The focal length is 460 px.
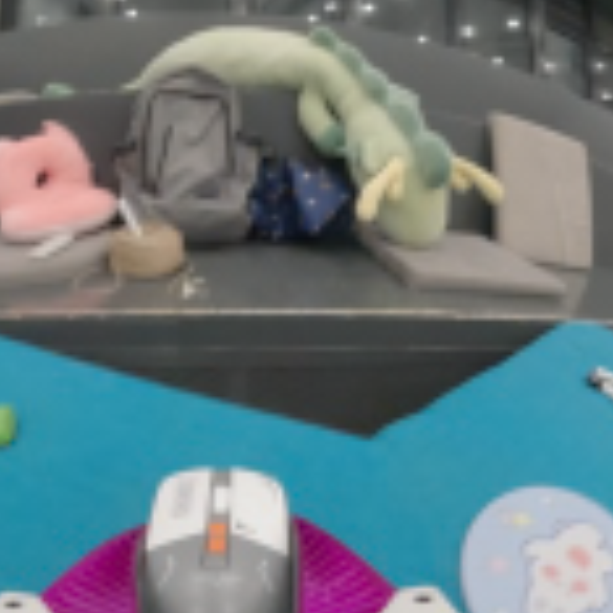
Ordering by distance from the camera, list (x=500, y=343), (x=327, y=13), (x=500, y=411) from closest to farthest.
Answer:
1. (x=500, y=411)
2. (x=500, y=343)
3. (x=327, y=13)

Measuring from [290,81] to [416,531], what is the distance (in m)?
1.11

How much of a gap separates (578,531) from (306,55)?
116.9 cm

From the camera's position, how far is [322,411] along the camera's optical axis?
0.78 metres

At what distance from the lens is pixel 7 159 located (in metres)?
0.88

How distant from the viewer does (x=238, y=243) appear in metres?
1.13

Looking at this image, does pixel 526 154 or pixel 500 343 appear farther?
pixel 526 154

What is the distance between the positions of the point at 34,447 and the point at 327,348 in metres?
0.50

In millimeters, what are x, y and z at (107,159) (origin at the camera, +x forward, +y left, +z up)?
(1085, 503, 400)

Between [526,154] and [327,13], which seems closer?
[526,154]

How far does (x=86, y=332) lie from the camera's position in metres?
0.65

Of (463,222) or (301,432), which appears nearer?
(301,432)

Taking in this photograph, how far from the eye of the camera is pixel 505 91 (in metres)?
1.83

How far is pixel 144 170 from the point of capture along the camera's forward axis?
3.170ft

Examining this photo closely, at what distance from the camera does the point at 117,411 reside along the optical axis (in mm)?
421

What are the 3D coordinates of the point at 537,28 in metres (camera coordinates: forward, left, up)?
(2.608, -1.868, 2.124)

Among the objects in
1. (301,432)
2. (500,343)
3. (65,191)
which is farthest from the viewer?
(65,191)

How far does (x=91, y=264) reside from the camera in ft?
2.73

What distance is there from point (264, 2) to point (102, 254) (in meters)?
2.32

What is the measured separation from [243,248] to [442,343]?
533 millimetres

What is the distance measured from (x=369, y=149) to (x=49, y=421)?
33.05 inches

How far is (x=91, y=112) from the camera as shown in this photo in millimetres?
1034

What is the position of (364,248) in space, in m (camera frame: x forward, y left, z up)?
(1.178, -0.152, 0.150)
